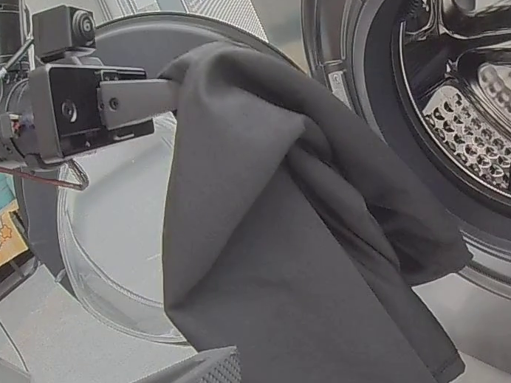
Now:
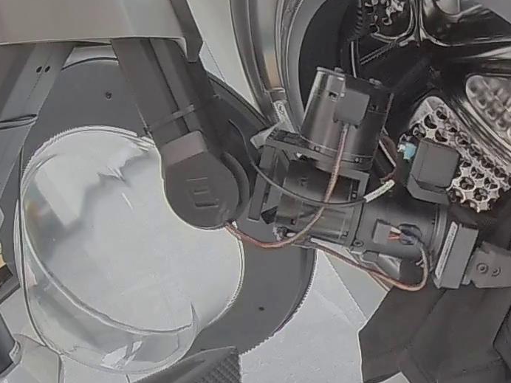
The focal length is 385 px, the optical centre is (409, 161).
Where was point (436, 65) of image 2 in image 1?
[454, 55]
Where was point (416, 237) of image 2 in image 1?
moved
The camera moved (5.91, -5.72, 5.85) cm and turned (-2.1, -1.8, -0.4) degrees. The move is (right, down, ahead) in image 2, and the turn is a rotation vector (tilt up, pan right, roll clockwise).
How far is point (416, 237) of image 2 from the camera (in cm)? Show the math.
Match in image 1: it moved, so can't triangulate
Estimated depth ≈ 24.1 cm
